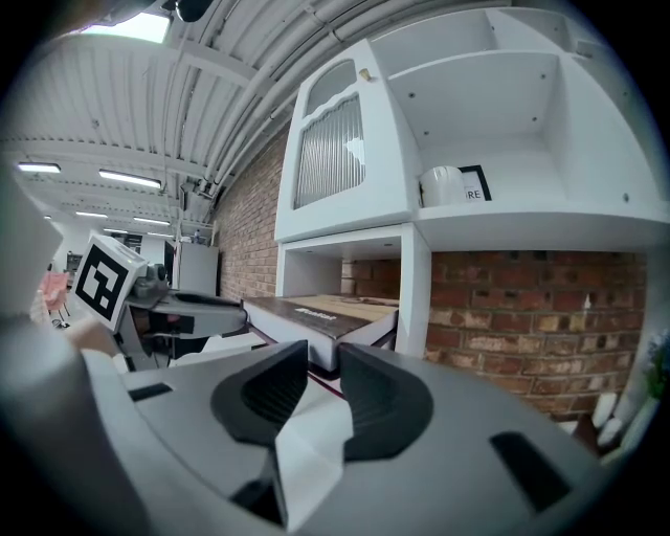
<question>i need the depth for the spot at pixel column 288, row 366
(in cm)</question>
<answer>8.6 centimetres.</answer>
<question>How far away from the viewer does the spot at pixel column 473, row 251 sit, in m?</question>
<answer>0.330 metres.</answer>
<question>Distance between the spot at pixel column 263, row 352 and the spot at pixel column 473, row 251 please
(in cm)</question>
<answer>49.8 centimetres.</answer>
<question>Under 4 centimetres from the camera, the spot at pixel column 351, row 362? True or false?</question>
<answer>False.</answer>
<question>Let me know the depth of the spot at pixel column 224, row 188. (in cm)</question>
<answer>248.5 centimetres.</answer>
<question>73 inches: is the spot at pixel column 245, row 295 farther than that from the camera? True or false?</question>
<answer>False.</answer>
